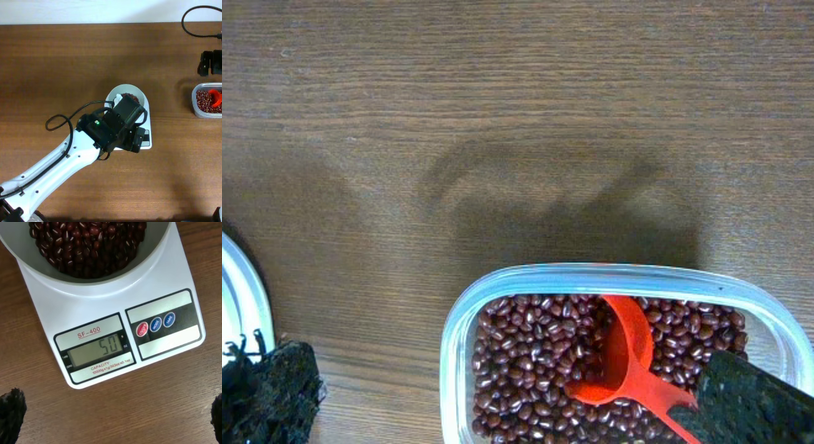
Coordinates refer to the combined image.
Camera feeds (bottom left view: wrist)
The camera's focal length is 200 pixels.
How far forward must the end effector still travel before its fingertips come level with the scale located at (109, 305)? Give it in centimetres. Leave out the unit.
11.4
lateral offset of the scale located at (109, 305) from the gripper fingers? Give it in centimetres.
left 1.2
